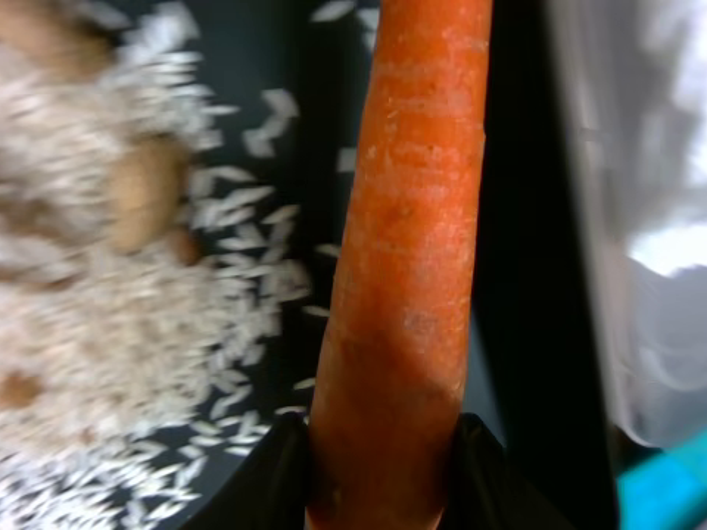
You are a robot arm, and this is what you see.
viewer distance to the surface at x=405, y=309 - 3 inches
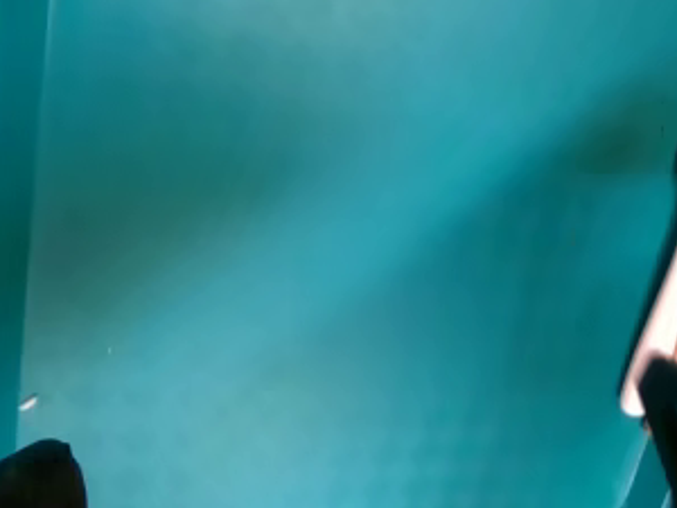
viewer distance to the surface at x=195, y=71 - 9 inches
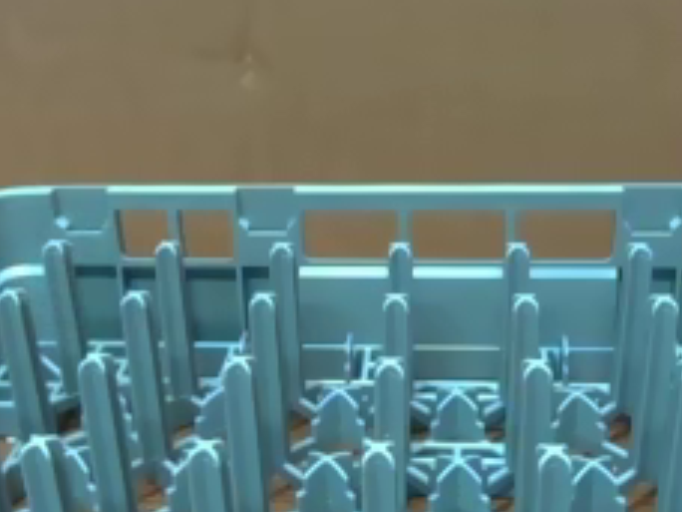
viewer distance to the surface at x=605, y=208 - 18 inches
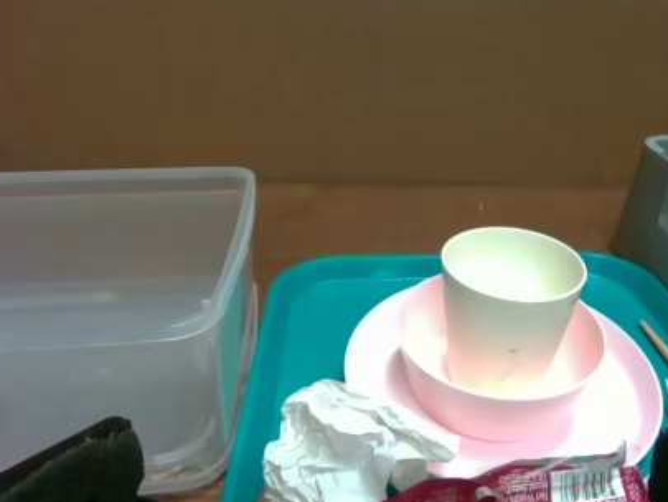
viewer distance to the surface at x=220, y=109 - 24 inches
